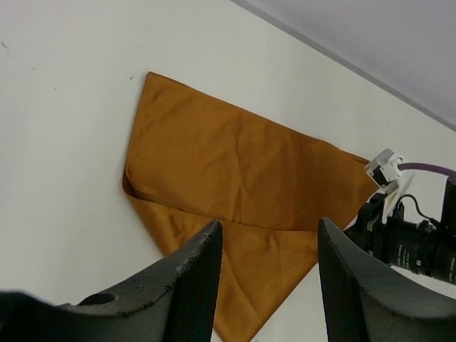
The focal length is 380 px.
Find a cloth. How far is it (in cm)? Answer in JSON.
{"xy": [205, 159], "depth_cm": 49.2}
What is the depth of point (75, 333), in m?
0.04
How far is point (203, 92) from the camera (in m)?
0.52
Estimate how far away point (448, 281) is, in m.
0.40
